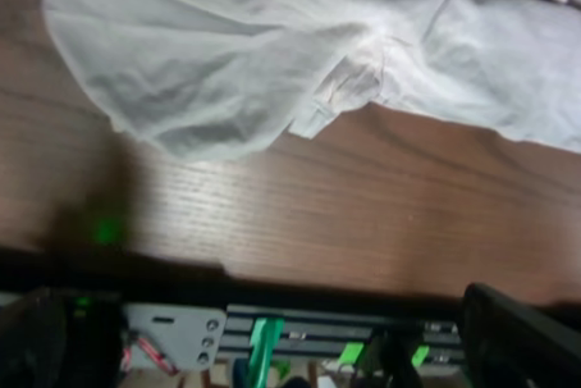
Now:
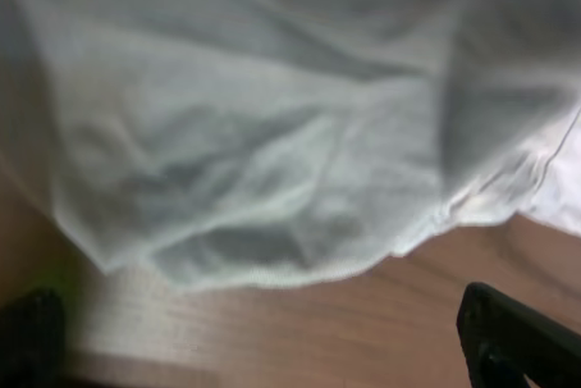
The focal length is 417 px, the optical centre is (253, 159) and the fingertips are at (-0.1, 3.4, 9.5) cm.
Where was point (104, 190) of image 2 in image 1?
[132, 102]
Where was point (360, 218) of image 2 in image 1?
[267, 109]
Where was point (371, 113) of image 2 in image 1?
[261, 52]
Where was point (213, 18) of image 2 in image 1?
[170, 14]
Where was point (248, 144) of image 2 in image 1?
[200, 76]
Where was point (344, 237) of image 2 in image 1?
[261, 121]
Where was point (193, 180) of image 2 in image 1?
[174, 96]
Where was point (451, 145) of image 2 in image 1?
[305, 62]
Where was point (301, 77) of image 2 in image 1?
[220, 38]
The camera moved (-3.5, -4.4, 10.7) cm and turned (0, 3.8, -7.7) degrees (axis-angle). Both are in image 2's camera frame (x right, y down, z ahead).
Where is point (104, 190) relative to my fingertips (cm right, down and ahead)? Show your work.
Same point in image 1: (132, 102)
Lens distortion: small
With the camera's turn undone = (132, 102) rotated by (0, -3.8, 7.7) degrees = (110, 83)
Disparity in y = 83 - 190 = -107 px
Pixels from centre = 83 - 159 = -76 px
Depth = (focal length * move down - pixels from centre * move ahead) / disparity = (417 * (-4.4) - (-76) * 10.7) / (-107) = (-1834.8 - (-813.2)) / (-107) = -1021.6 / (-107) = 9.5 cm
Right of the camera = (x - centre x) * depth / focal length = (104 - 253) * 9.5 / 417 = -3.4 cm
Down from the camera = (y - centre y) * depth / focal length = (190 - 159) * 9.5 / 417 = 0.7 cm
From the fingertips = (right, down, depth) - fingertips = (-3.4, 0.7, 9.5) - (-0.1, 3.4, 9.5) = (-3.3, -2.7, 0.0) cm
Is that point where the fingertips would close? no
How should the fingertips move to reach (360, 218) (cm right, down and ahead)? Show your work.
Same point in image 1: (267, 109)
Lens distortion: small
With the camera's turn undone = (267, 109) rotated by (0, -3.8, 7.7) degrees = (246, 109)
Disparity in x = 246 - 360 = -114 px
Pixels from centre = 246 - 253 = -7 px
Depth = (focal length * move right - pixels from centre * move ahead) / disparity = (417 * (-3.5) - (-7) * 10.7) / (-114) = (-1459.5 - (-74.9)) / (-114) = -1384.6 / (-114) = 12.1 cm
Right of the camera = (x - centre x) * depth / focal length = (360 - 253) * 12.1 / 417 = 3.1 cm
Down from the camera = (y - centre y) * depth / focal length = (218 - 159) * 12.1 / 417 = 1.7 cm
From the fingertips = (right, down, depth) - fingertips = (3.1, 1.7, 12.1) - (-0.1, 3.4, 9.5) = (3.2, -1.7, 2.6) cm
Is that point where the fingertips would close? no
